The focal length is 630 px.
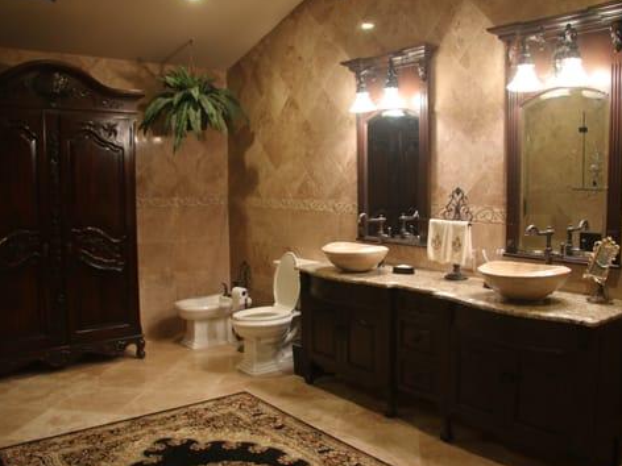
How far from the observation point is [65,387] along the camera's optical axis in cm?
428

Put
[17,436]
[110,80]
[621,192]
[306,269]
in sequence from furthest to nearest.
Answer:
[110,80], [306,269], [17,436], [621,192]

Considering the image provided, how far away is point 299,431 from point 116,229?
220cm

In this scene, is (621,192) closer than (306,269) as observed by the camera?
Yes

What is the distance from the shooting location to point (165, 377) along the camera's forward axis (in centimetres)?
447

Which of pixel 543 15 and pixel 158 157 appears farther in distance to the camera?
pixel 158 157

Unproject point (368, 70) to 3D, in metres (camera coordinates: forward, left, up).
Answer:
(4.26, -0.39, 1.10)

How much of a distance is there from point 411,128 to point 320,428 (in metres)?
1.94

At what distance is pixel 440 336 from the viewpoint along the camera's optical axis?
129 inches

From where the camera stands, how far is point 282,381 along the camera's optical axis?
432 centimetres

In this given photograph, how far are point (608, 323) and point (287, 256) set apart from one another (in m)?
2.63

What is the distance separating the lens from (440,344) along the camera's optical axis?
10.8 feet

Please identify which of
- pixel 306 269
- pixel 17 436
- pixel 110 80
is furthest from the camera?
pixel 110 80

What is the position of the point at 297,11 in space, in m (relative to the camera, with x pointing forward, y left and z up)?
(4.91, 0.11, 1.73)

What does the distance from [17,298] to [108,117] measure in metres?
1.43

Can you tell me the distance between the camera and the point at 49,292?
454 cm

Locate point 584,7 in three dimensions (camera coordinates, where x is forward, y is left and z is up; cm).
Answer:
(308, -135, 112)

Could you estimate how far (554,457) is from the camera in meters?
3.02

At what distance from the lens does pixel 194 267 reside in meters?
5.80

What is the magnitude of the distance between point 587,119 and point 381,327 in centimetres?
157

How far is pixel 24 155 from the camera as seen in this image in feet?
14.3

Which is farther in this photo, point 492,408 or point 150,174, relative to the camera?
point 150,174

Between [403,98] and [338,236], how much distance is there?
117 cm
